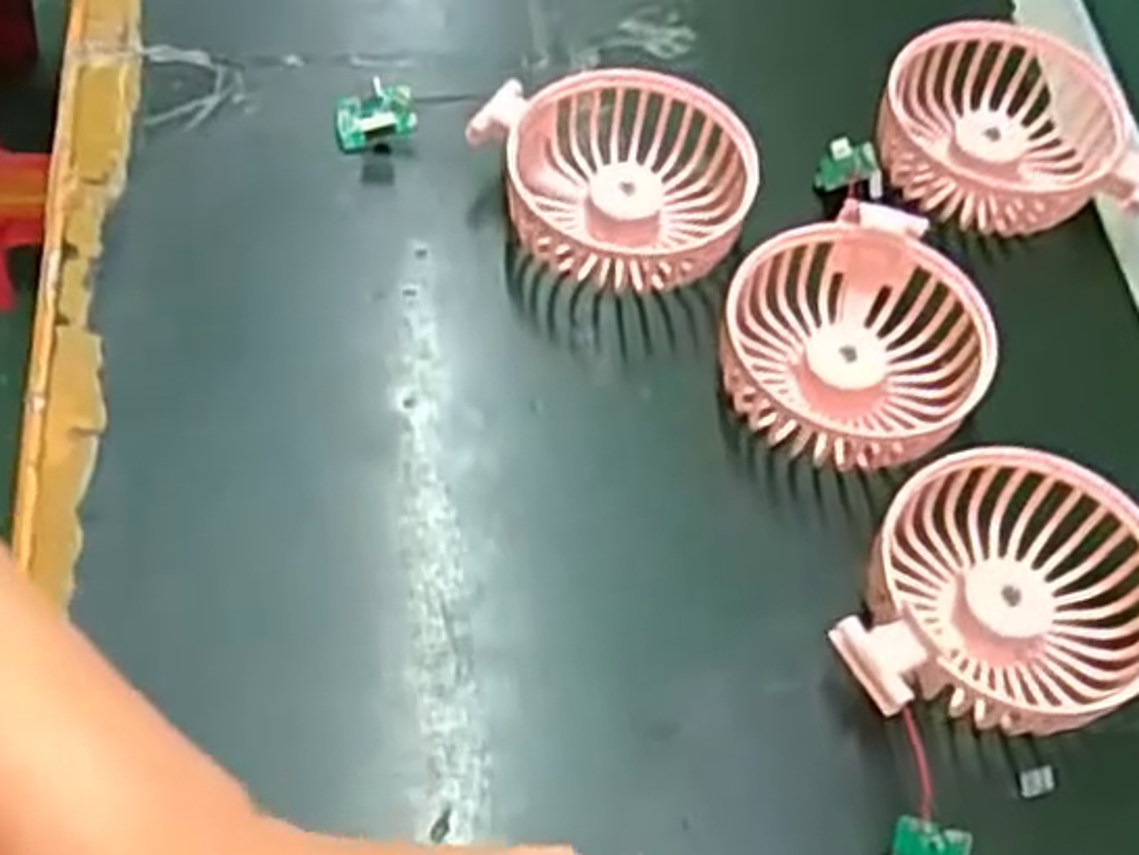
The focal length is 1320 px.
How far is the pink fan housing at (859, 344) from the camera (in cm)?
45.9
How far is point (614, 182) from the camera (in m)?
0.473
